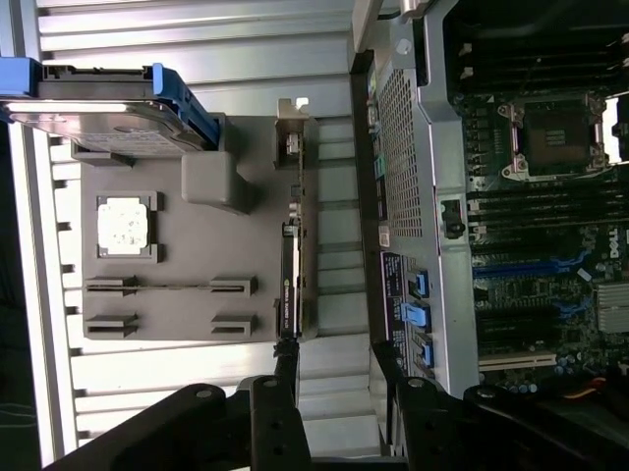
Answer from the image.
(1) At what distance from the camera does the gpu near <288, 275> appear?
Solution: I'd say 28.4 centimetres.
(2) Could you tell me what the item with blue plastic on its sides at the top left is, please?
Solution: It is a hard drive in a blue caddy.
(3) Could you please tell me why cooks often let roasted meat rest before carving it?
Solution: Resting helps the meat keep more of its juices when it is cut.
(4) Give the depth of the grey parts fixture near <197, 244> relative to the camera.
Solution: I'd say 35.7 centimetres.
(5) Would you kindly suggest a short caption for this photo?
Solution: A robot's view of computer parts ready for assembly.
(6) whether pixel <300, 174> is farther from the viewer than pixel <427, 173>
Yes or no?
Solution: yes
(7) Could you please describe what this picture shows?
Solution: A black gripper reaches over a ribbed metal surface, where a grey fixture holding computer parts sits beside an open Dell computer with its circuit board exposed.
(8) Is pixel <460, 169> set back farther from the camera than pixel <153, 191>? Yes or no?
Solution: no
